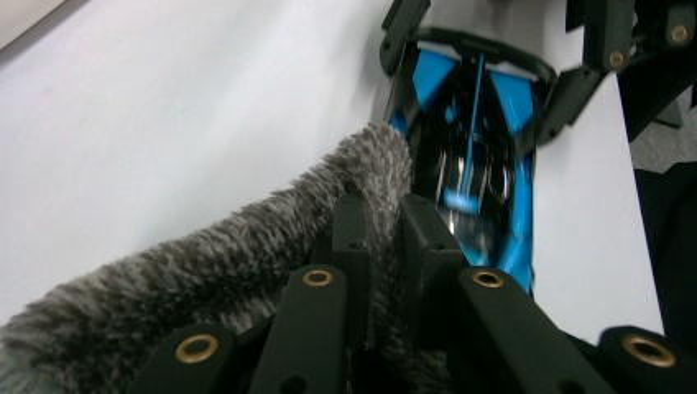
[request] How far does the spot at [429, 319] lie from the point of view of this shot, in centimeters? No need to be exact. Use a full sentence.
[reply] The camera is separated from the spot at [429, 319] by 7 centimeters.
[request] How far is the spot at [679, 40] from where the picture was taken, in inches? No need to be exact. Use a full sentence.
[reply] Relative to the camera, the spot at [679, 40] sits at a depth of 5 inches.
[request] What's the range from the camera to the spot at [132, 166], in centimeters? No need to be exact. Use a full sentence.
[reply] From the lens, the spot at [132, 166] is about 15 centimeters away.
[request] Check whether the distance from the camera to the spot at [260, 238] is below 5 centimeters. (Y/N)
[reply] N.
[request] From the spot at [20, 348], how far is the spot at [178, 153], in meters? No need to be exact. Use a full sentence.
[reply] A string stretched from the spot at [20, 348] to the spot at [178, 153] would measure 0.09 meters.
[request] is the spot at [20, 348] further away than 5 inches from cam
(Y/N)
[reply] N.
